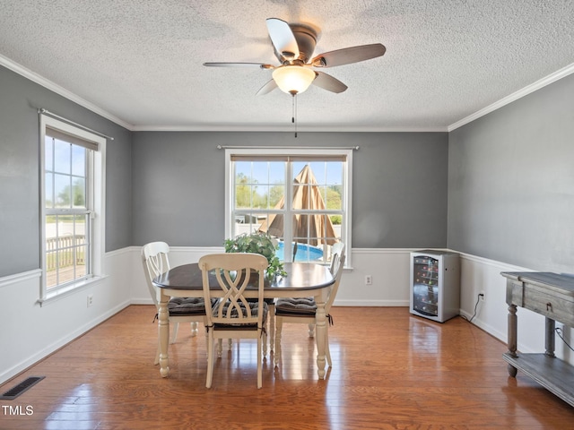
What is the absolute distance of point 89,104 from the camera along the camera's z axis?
353 cm

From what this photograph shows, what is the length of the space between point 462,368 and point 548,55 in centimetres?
244

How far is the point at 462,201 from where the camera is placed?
4148 millimetres

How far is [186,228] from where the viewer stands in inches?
179

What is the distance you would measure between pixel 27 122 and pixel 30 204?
26.3 inches

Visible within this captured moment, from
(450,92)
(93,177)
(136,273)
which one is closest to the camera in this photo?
(450,92)

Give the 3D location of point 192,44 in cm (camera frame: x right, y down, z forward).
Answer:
(-63, -114, 225)

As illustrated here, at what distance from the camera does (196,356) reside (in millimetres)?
2930

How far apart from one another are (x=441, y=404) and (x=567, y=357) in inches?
45.0

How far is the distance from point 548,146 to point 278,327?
2702mm

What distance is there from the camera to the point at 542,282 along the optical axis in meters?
2.30

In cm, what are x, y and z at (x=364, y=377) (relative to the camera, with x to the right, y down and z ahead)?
(60, 125, 259)

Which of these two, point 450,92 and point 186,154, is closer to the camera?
point 450,92

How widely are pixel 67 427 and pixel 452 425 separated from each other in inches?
90.4

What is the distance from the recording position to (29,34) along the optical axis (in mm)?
2139

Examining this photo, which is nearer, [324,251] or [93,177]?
[93,177]

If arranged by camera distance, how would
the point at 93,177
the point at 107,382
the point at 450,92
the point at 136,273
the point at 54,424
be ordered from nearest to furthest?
the point at 54,424, the point at 107,382, the point at 450,92, the point at 93,177, the point at 136,273

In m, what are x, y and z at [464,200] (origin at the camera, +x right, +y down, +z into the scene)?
(2.16, -0.18, 4.11)

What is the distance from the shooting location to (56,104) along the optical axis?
309 centimetres

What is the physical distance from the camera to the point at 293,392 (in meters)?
2.37

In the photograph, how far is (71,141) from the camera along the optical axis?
10.9 feet

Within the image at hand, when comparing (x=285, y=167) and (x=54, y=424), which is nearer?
(x=54, y=424)

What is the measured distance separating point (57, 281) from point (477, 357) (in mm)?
3934
